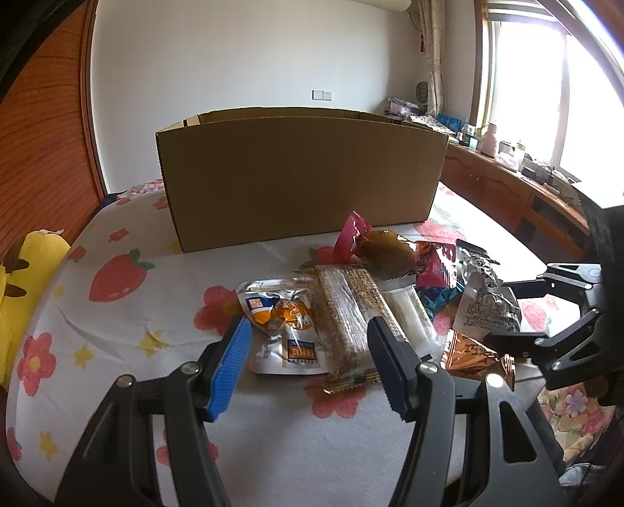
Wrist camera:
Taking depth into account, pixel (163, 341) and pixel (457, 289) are 23 cm apart.
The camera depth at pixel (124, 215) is 29 cm.
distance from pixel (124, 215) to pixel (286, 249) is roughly 28 cm
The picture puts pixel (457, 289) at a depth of 18 cm.
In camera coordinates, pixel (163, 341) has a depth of 14 cm.
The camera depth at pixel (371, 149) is 21 cm.
